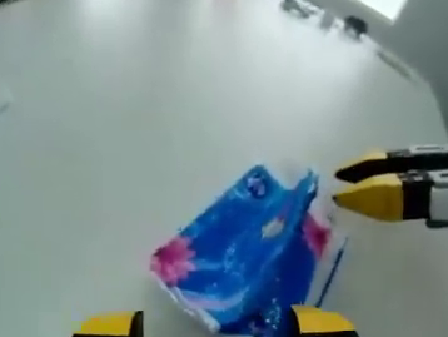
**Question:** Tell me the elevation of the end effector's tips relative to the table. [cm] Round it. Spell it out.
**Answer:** four centimetres

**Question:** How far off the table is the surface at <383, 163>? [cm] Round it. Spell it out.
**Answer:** seven centimetres

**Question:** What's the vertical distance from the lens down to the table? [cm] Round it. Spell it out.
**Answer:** seventeen centimetres

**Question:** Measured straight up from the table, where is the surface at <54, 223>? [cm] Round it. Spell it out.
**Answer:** zero centimetres

